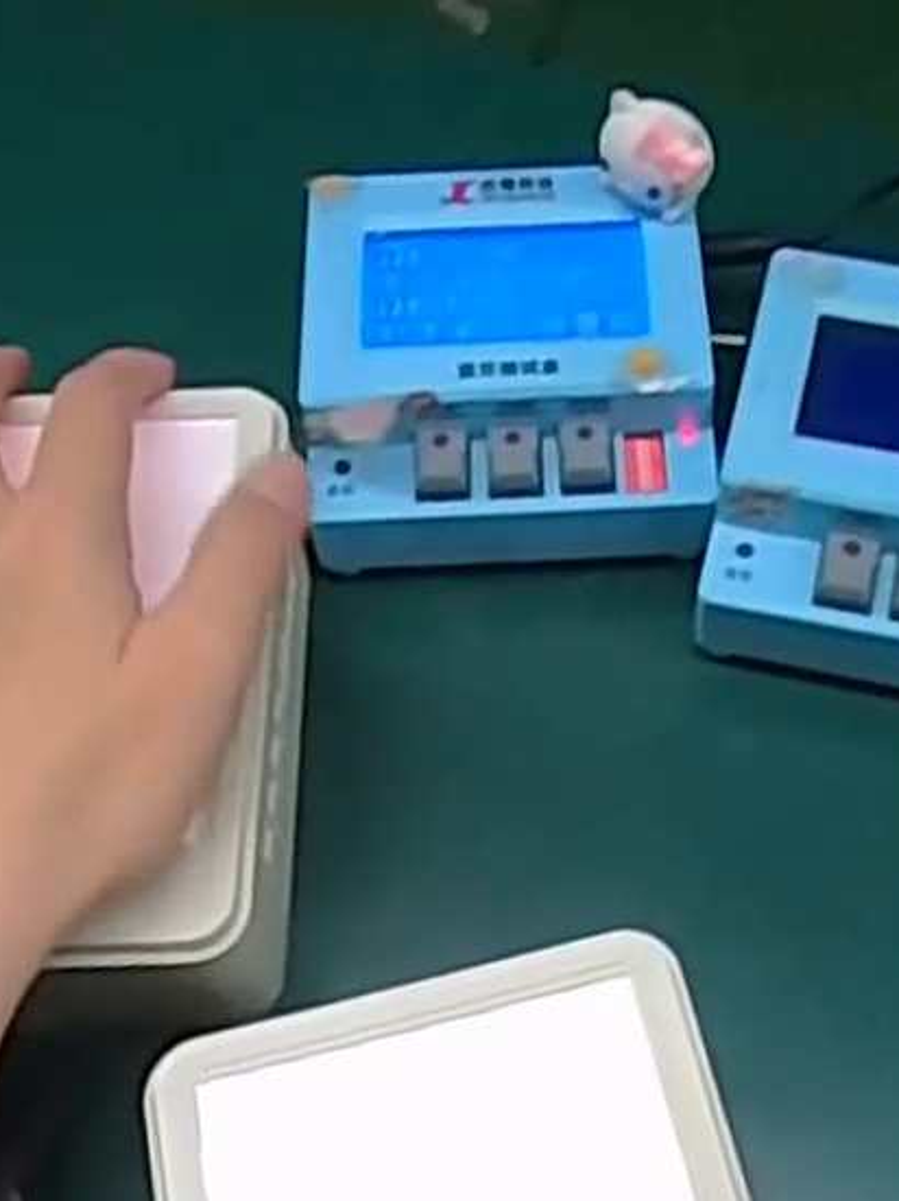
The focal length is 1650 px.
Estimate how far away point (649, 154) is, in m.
0.407
